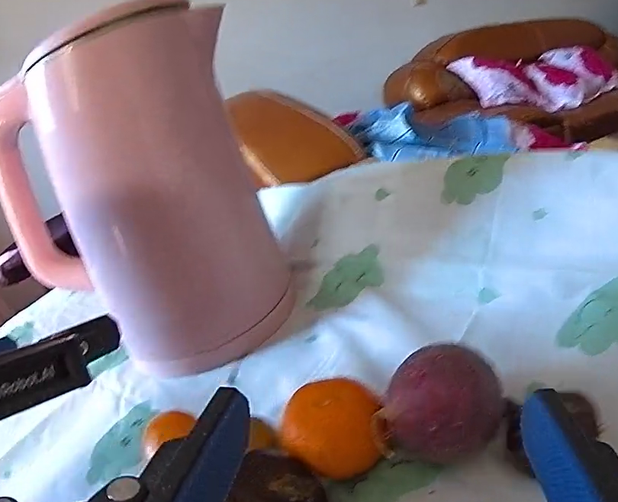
1. Find the distance between the point at (89, 192) and the point at (271, 205).
Options: 18.9 cm | 11.2 cm | 6.7 cm
18.9 cm
2. Need to know the nearer one: the point at (89, 192) or the point at (257, 270).
Options: the point at (257, 270) | the point at (89, 192)
the point at (89, 192)
3. Of the point at (204, 93) and the point at (268, 210), which is a longer way from the camera?
Options: the point at (204, 93) | the point at (268, 210)
the point at (268, 210)
4. What depth does the camera see the point at (209, 285) at?
Options: 14.2 cm | 28.3 cm
28.3 cm
5. More than 60 cm between the camera and the point at (81, 303)?
Options: Yes | No
No
6. In this image, is the point at (271, 205) over 19 cm away from the camera?
Options: No | Yes
Yes
